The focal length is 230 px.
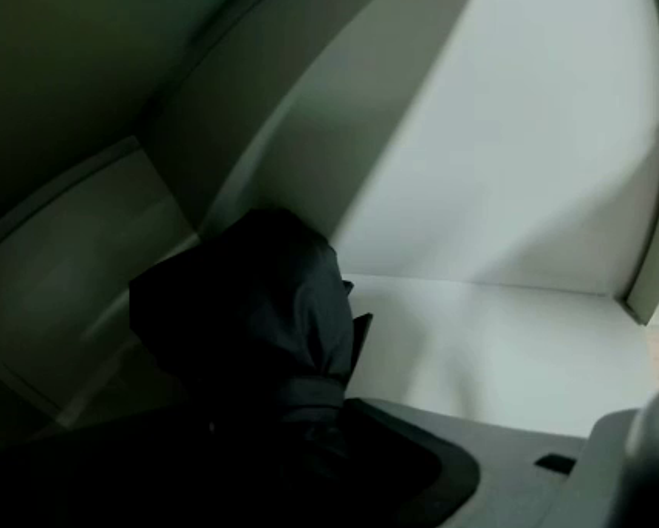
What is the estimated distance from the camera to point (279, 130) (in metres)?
0.144

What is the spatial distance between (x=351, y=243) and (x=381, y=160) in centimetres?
7.3

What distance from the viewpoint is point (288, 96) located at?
126mm

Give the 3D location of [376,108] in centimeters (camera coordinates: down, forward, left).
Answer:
(-8.1, 11.4, -2.7)

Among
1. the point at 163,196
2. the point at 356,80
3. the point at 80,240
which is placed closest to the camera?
the point at 356,80

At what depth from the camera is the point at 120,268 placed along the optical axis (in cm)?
19.4

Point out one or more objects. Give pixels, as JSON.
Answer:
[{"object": "grey metal locker", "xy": [508, 145]}, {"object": "black folded fabric umbrella", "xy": [248, 313]}]

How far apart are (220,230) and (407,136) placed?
20.9cm

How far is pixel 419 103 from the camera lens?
0.104 m

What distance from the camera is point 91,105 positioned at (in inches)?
3.92

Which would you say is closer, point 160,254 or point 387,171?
point 387,171

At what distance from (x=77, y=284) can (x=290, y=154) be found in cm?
24.8

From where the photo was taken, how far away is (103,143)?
0.163 m

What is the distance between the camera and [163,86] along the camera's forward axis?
0.147 meters

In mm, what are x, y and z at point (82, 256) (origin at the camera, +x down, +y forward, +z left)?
(-16, 158, 251)

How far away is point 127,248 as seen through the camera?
0.200m

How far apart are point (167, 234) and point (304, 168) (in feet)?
0.658
